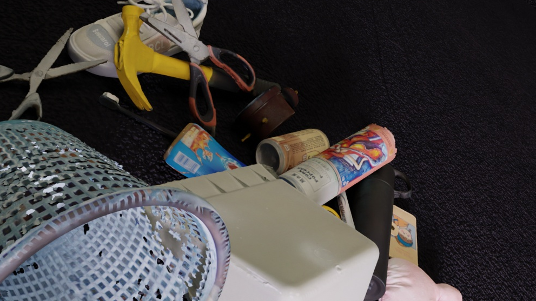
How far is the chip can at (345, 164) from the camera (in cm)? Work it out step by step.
Edges: (300, 190), (393, 135)
Physical size across the line of sight ≈ 16.2 cm
Size in pixels = √((393 − 300)² + (190 − 135)²) = 108 px
Focal length ≈ 500 px
Distance from the camera = focal length × physical size ÷ size in pixels = 500 × 16.2 ÷ 108 = 75.0 cm
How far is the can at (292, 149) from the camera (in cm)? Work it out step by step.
Edges: (257, 163), (319, 130)
Physical size across the line of sight ≈ 10.8 cm
Size in pixels = √((319 − 257)² + (163 − 130)²) = 70 px
Distance from the camera = focal length × physical size ÷ size in pixels = 500 × 10.8 ÷ 70 = 77.1 cm
